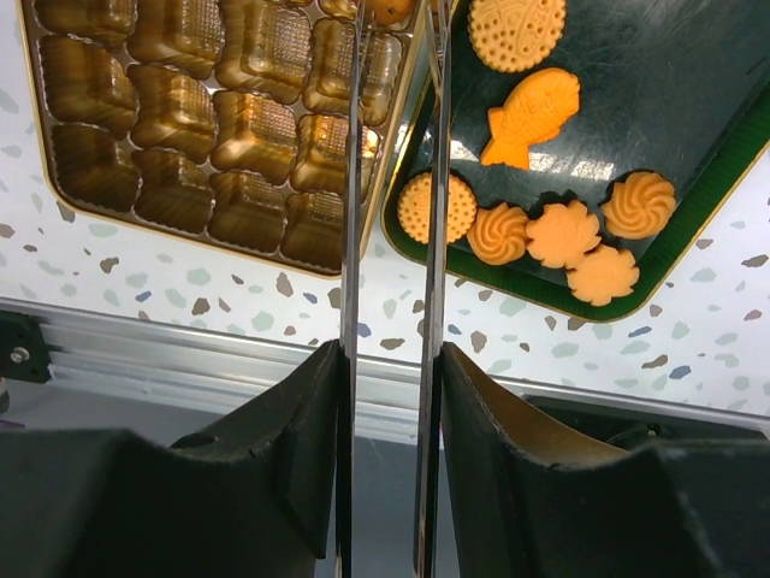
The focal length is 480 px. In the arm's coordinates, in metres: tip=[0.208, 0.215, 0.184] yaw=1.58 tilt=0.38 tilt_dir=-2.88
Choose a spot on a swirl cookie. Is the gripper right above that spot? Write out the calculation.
Swirl cookie: at (498, 231)
Where the gripper would land: (420, 199)
Offset right in the picture ≈ 0.049 m
Offset up in the picture ≈ -0.020 m
Picture right, in the arm's axes = (cos(yaw), sin(yaw)) = (cos(1.58), sin(1.58)) = (-0.009, 1.000)
Picture up, in the arm's axes = (-sin(yaw), cos(yaw)) = (-1.000, -0.009)
Move = offset right × picture right + offset up × picture up = 0.049 × (-0.009, 1.000) + (-0.020) × (-1.000, -0.009) = (0.020, 0.049) m
Target = tip + move = (0.208, 0.215) + (0.020, 0.049) = (0.228, 0.264) m
Distance to move = √(0.020² + 0.049²) = 0.053 m
Lined up (within 0.02 m)? 0.053 ≥ 0.02, so no
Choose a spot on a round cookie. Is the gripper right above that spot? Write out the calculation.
Round cookie: at (514, 33)
Where the gripper would land: (420, 199)
Offset right in the picture ≈ 0.046 m
Offset up in the picture ≈ 0.089 m
Picture right, in the arm's axes = (cos(yaw), sin(yaw)) = (cos(1.58), sin(1.58)) = (-0.009, 1.000)
Picture up, in the arm's axes = (-sin(yaw), cos(yaw)) = (-1.000, -0.009)
Move = offset right × picture right + offset up × picture up = 0.046 × (-0.009, 1.000) + 0.089 × (-1.000, -0.009) = (-0.089, 0.045) m
Target = tip + move = (0.208, 0.215) + (-0.089, 0.045) = (0.119, 0.260) m
Distance to move = √((-0.089)² + 0.045²) = 0.100 m
Lined up (within 0.02 m)? 0.100 ≥ 0.02, so no
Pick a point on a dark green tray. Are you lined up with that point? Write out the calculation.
Dark green tray: at (671, 72)
Where the gripper would land: (420, 199)
Offset right in the picture ≈ 0.134 m
Offset up in the picture ≈ 0.071 m
Picture right, in the arm's axes = (cos(yaw), sin(yaw)) = (cos(1.58), sin(1.58)) = (-0.009, 1.000)
Picture up, in the arm's axes = (-sin(yaw), cos(yaw)) = (-1.000, -0.009)
Move = offset right × picture right + offset up × picture up = 0.134 × (-0.009, 1.000) + 0.071 × (-1.000, -0.009) = (-0.072, 0.133) m
Target = tip + move = (0.208, 0.215) + (-0.072, 0.133) = (0.136, 0.348) m
Distance to move = √((-0.072)² + 0.133²) = 0.151 m
Lined up (within 0.02 m)? 0.151 ≥ 0.02, so no
